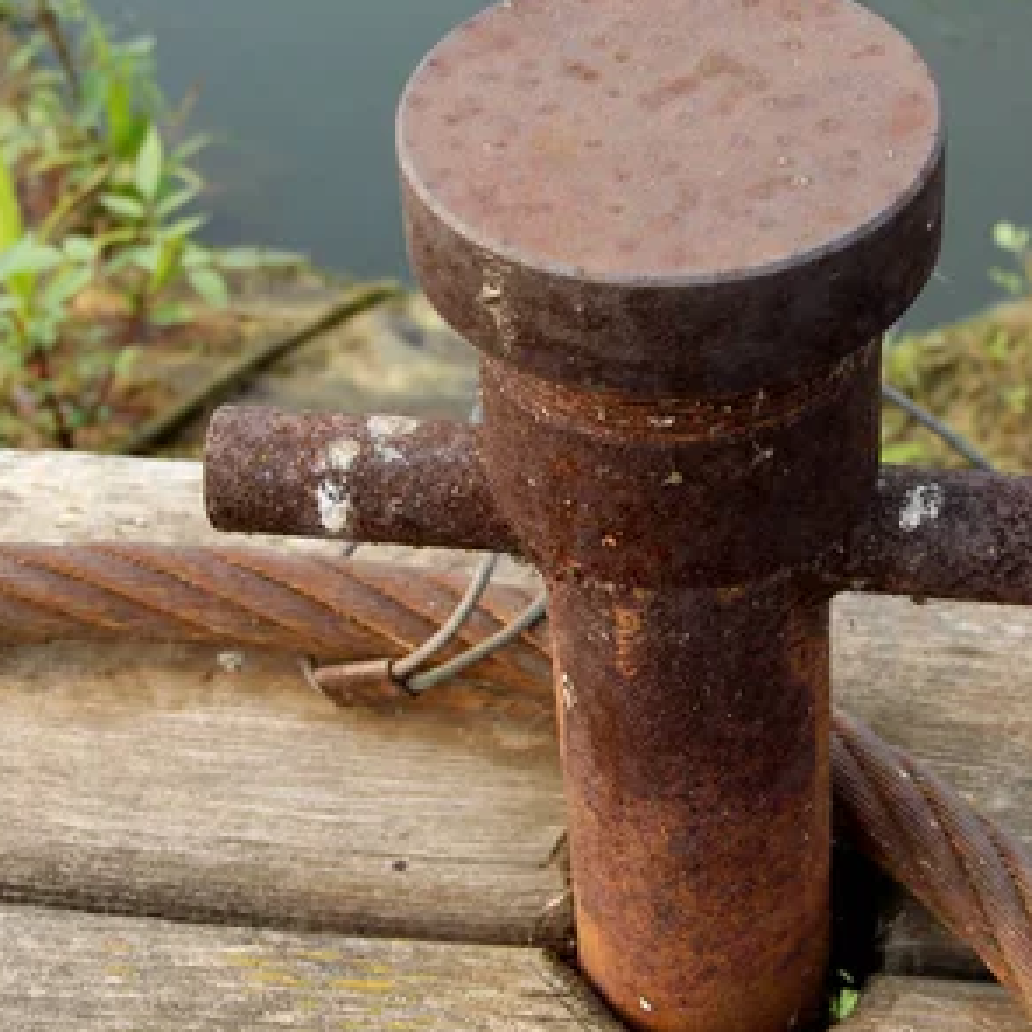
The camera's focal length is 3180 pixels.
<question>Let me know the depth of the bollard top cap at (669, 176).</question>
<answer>The depth is 612 mm.</answer>
